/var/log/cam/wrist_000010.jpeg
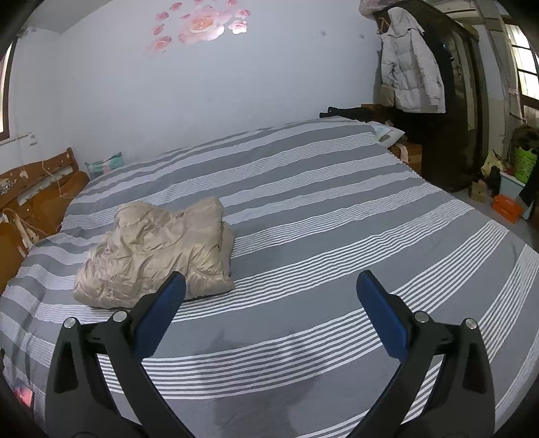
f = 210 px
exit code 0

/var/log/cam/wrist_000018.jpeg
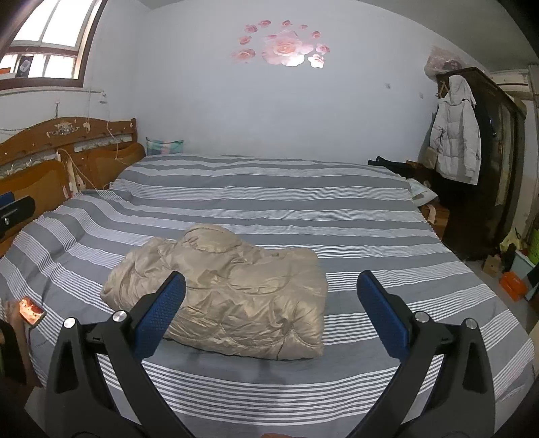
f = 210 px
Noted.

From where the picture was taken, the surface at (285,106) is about 158 cm away.
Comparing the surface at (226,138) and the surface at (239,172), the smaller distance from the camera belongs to the surface at (239,172).
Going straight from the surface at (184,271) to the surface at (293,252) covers 24 cm.
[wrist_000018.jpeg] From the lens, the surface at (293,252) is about 46 cm away.
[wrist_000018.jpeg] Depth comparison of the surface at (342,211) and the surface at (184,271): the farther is the surface at (342,211).
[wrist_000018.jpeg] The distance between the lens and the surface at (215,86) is 153 cm.
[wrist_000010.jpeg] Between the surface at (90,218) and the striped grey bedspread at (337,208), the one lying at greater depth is the surface at (90,218).
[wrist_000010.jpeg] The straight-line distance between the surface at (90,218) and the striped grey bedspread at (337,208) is 129 cm.
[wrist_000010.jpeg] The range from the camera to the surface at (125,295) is 34 cm.
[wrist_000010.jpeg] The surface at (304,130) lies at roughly 108 cm from the camera.
